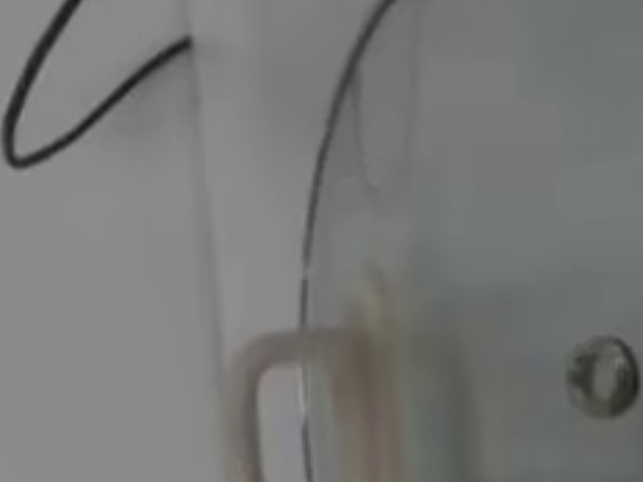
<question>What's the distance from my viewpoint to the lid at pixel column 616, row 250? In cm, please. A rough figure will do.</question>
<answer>Approximately 20 centimetres</answer>
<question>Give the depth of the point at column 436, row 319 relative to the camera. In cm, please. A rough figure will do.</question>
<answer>Approximately 25 centimetres</answer>
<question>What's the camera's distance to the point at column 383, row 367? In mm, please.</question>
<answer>Approximately 236 millimetres</answer>
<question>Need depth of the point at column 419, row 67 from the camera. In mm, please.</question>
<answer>Approximately 272 millimetres</answer>
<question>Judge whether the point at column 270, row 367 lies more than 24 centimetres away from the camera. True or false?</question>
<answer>True</answer>
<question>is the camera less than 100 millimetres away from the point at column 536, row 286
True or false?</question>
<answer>False</answer>
